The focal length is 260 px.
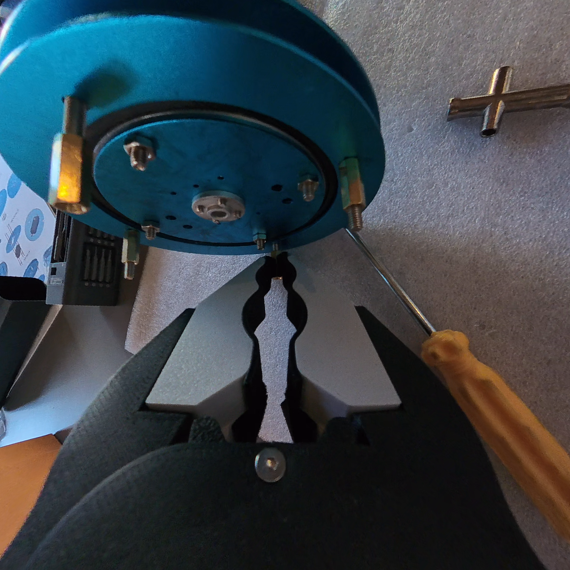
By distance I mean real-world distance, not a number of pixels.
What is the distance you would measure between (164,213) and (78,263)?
0.15 m

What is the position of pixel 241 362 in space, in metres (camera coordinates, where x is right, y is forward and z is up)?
(-0.013, 0.075, -0.022)

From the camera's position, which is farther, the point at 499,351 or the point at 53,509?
the point at 499,351

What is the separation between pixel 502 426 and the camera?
0.09 m

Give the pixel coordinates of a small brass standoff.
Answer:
(277,275)

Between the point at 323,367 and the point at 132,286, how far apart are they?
20.5 cm

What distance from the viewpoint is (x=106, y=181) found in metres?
0.08

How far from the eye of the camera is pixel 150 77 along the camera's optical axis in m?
0.05

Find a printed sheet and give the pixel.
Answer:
(7,212)

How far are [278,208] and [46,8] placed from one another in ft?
0.23

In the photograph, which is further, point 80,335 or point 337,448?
point 80,335

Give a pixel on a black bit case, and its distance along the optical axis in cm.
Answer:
[85, 266], 20.5 cm

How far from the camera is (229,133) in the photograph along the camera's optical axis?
6.6cm

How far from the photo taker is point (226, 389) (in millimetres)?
68

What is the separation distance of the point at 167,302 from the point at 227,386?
0.484 ft

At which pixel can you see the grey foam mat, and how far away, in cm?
[473, 223], 11.2 cm

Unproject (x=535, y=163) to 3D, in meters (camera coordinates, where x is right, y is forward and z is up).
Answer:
(0.099, 0.105, 0.048)

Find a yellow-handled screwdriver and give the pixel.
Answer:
(494,419)

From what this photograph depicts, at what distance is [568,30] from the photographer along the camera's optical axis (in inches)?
4.07

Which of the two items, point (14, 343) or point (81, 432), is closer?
point (81, 432)

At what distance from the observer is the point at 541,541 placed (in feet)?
0.31

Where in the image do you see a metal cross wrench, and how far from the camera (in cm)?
(497, 104), 10.5 cm

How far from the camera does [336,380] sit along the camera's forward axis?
0.07m
